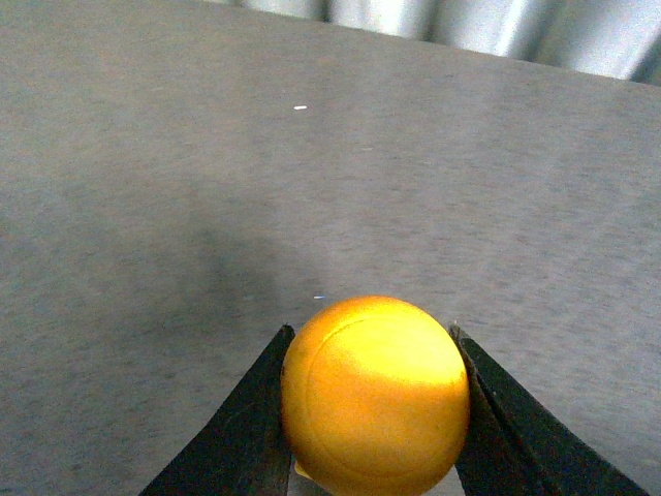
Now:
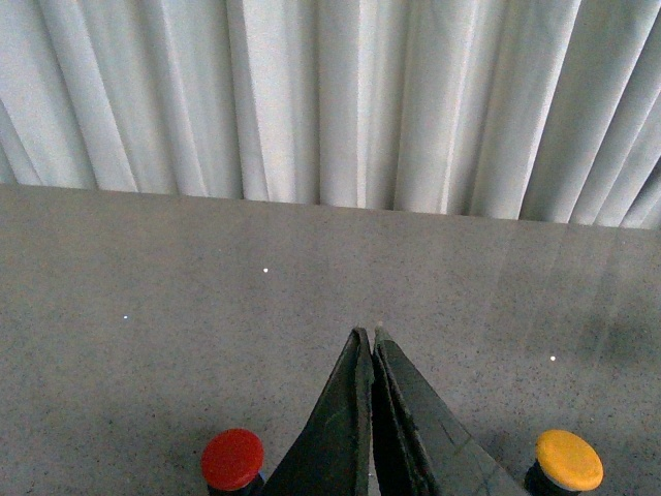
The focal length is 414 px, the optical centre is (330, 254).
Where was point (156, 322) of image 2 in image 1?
[227, 225]
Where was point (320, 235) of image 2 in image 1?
[448, 103]
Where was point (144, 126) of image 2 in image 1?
out of view
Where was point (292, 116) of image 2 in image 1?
out of view
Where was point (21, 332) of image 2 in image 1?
[52, 217]
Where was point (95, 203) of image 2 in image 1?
[135, 14]
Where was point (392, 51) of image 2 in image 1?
out of view
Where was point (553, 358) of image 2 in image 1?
out of view
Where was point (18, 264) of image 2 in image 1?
[41, 104]
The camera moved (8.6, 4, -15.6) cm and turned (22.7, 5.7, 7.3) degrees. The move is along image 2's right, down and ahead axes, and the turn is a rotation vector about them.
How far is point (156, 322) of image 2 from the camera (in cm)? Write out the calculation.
Match in image 1: (227, 225)
Lens distortion: small
With the camera's turn undone = (227, 225) rotated by (-22.7, -5.7, -7.3) degrees = (182, 414)
Parallax in y = 414 - 322 = 92 px
Pixels from centre = 414 - 254 = 160 px
Depth = (focal length * move down - pixels from centre * move ahead) / parallax = (414 * 4 - 160 * (-15.6)) / 92 = (1656 - (-2496)) / 92 = 4152 / 92 = 45.1 cm
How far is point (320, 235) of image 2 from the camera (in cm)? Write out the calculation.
Match in image 1: (448, 103)
Lens distortion: small
With the camera's turn undone = (448, 103) rotated by (-22.7, -5.7, -7.3) degrees = (390, 264)
Parallax in x = 390 - 320 = 70 px
Pixels from centre = 390 - 330 = 60 px
Depth = (focal length * move right - pixels from centre * move ahead) / parallax = (414 * 8.6 - 60 * (-15.6)) / 70 = (3560.4 - (-936)) / 70 = 4496.4 / 70 = 64.2 cm
